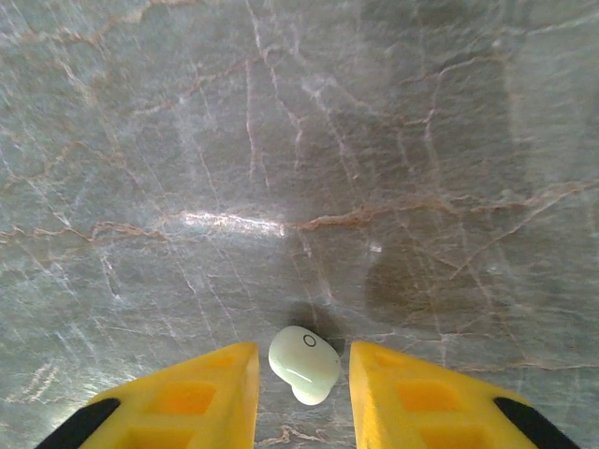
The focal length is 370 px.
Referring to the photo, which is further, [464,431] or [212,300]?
[212,300]

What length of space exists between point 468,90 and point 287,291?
6.9 cm

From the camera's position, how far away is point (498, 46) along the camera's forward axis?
66 mm

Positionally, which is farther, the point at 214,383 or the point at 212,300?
the point at 212,300

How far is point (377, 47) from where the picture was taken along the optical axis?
72mm

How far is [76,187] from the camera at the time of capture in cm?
11.2

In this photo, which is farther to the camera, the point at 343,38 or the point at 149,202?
the point at 149,202

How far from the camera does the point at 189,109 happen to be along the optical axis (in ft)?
0.293

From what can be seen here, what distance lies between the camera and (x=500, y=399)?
63 mm

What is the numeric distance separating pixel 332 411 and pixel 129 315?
3.15 inches

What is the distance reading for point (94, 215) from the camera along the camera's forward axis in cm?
11.5

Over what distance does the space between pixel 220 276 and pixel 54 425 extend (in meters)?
0.167

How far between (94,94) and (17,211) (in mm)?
61

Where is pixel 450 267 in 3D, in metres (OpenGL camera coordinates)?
(0.036, -0.011, -0.088)

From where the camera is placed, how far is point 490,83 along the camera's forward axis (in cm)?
6.9

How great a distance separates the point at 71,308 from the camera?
142 millimetres

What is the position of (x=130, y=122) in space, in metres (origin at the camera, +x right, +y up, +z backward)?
(-0.045, 0.026, -0.096)
